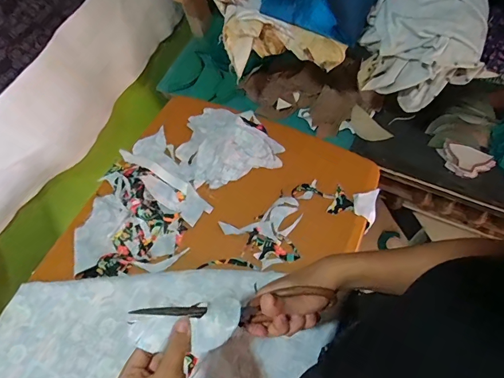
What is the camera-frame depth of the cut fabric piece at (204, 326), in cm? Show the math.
Edge pixels: (127, 333), (240, 318)
Real size across the view ~ 11.1 cm
Size in pixels = sqrt((240 - 127)**2 + (333 - 318)**2) = 114 px
Focal length ~ 380 px
Distance from the camera = focal length * real size / size in pixels = 380 * 11.1 / 114 = 37.0 cm
